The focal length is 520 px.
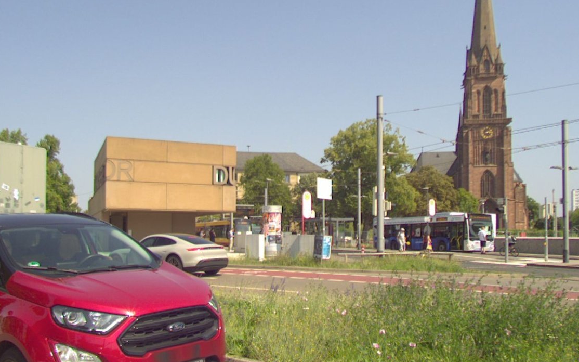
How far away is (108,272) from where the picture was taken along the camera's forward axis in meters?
4.04

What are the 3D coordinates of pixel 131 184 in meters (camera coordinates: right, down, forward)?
(-10.69, 0.26, 34.43)

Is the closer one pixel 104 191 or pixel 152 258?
pixel 152 258

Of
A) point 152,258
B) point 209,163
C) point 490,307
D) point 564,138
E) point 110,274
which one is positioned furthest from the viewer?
point 209,163

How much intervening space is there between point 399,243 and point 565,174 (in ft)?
43.6

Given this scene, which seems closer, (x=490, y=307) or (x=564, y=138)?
(x=490, y=307)

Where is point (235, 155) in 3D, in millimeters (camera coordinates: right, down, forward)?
(-4017, -1806, 37687)

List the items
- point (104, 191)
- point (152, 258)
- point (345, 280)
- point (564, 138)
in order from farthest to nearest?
point (104, 191) > point (564, 138) > point (345, 280) > point (152, 258)

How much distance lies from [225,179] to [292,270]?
18749mm

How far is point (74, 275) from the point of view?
3.85 meters

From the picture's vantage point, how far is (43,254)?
210 inches

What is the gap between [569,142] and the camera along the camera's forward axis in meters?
27.3

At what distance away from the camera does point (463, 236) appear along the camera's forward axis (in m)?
37.8

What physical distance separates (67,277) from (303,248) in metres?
17.9

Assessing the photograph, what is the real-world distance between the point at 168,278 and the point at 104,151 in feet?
109

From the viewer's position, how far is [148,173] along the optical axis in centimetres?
3494

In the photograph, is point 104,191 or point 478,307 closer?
point 478,307

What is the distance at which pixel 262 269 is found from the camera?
798 inches

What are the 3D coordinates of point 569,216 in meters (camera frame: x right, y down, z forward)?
(14.13, 1.76, 26.98)

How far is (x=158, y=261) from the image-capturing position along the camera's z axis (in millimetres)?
4766

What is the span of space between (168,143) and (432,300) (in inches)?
1231

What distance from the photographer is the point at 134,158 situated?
34.7 metres

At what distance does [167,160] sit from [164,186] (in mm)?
1788
